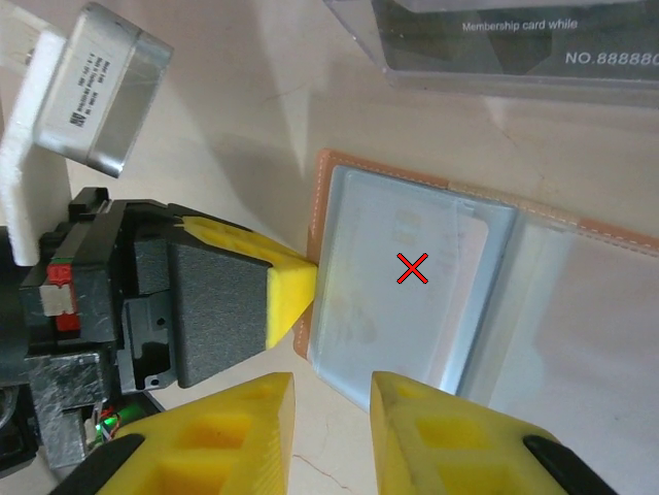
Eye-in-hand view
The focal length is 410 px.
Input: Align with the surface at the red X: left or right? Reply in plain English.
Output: Relative to my fingers, the surface at the red X is on my right.
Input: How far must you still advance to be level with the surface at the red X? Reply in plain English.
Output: Along the tool axis, the surface at the red X sits beyond the tool tip by 5.6 centimeters.
